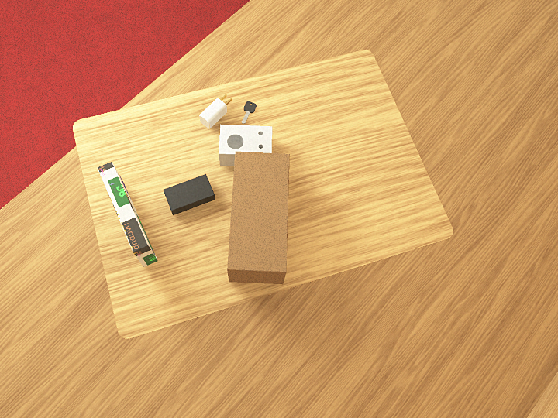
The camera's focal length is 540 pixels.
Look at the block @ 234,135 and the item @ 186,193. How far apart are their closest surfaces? 3 cm.
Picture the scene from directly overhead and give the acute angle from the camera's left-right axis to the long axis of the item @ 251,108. 70°.
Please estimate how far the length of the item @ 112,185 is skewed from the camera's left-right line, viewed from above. 63°.
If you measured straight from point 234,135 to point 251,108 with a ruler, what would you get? 9 cm.
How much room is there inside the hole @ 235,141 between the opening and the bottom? 2 cm.
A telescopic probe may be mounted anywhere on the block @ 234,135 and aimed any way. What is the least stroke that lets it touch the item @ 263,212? 1 cm.
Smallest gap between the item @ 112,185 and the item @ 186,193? 5 cm.
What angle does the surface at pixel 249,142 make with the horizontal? 0°.
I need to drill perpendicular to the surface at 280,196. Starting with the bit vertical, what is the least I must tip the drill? 0°.
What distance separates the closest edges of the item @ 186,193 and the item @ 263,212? 3 cm.
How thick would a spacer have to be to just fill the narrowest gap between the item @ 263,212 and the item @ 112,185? 12 cm.
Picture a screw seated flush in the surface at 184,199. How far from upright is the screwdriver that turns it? 0°.
